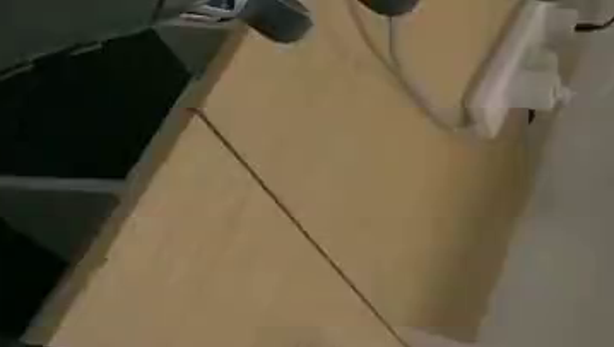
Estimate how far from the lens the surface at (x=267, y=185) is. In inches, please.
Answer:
19.8 in from the camera.
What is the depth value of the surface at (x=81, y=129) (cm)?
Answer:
Roughly 109.5 cm from the viewpoint.
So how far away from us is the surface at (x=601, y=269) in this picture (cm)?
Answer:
It's 68.0 cm away.
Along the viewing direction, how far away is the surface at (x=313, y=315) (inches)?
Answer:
Approximately 22.2 in.
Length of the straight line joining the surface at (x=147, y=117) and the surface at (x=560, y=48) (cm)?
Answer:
Somewhere around 67.3 cm.
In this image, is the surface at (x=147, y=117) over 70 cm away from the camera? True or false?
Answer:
true
